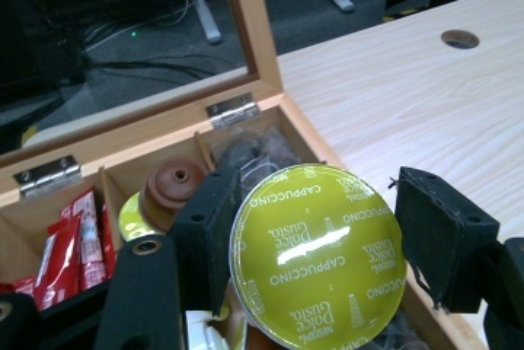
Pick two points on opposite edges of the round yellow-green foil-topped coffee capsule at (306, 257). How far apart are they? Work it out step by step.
Real span: about 4.4 cm
Edges: (230, 257), (402, 257)
Span in pixels = 402 - 230 = 172 px
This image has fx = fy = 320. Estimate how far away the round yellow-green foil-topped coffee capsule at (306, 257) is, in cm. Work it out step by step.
Distance from the camera = focal length * real span / span in pixels = 320 * 4.4 / 172 = 8.2 cm
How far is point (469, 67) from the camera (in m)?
0.397
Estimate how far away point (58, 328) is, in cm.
6.1
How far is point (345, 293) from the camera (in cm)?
7.6
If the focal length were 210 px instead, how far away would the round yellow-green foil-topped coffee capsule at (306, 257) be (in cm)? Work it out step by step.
Distance from the camera = focal length * real span / span in pixels = 210 * 4.4 / 172 = 5.4 cm
